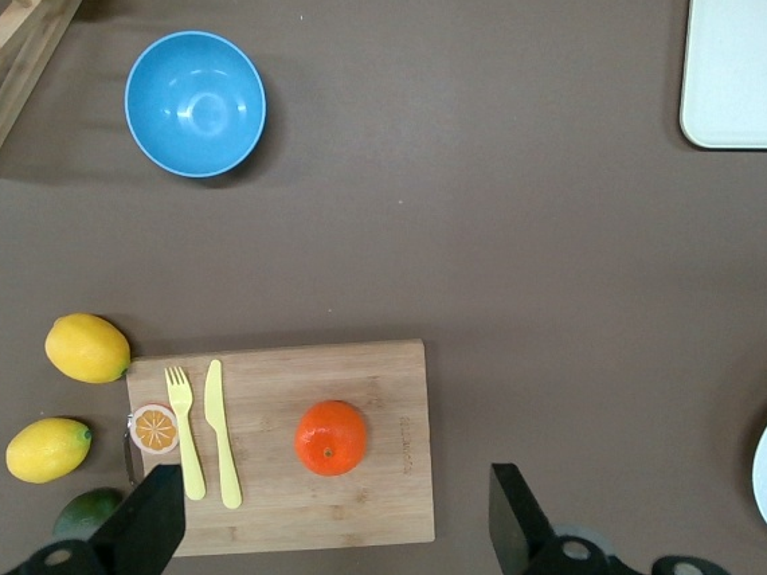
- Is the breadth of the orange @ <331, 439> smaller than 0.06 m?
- nope
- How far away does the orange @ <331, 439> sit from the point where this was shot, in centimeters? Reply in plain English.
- From the viewpoint of this photo, the orange @ <331, 439> is 51.7 cm away.
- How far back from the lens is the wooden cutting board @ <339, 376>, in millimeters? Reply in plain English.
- Relative to the camera, the wooden cutting board @ <339, 376> sits at a depth of 569 mm.
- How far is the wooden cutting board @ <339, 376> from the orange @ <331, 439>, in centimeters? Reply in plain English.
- A string stretched from the wooden cutting board @ <339, 376> to the orange @ <331, 439> would measure 7.4 cm.
